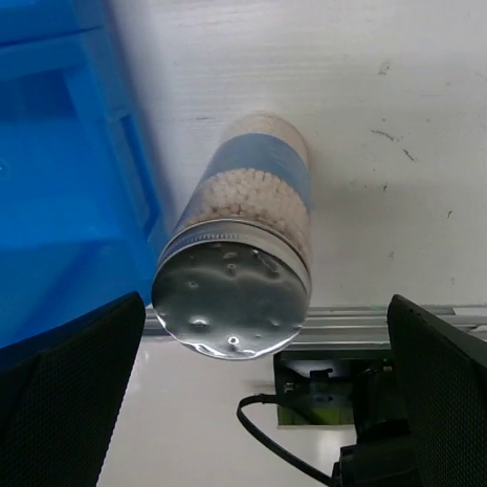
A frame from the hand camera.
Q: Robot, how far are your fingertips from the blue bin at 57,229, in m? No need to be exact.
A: The blue bin at 57,229 is 0.23 m away.
